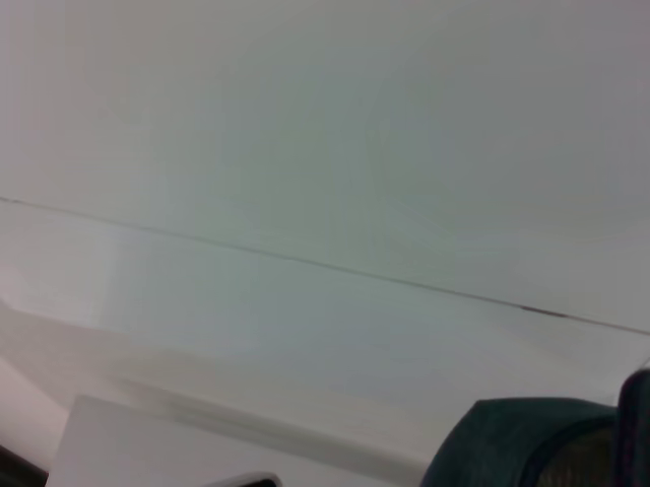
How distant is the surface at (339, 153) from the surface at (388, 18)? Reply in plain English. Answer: Roughly 11.9 cm in a straight line.
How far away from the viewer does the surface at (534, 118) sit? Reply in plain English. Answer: 39.1 cm, roughly.
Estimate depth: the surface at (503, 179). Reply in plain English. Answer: 44.2 cm or so.
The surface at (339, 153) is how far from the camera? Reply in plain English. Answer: About 45.0 cm from the camera.
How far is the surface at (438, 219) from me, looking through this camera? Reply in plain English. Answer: I'd estimate 49.0 cm.
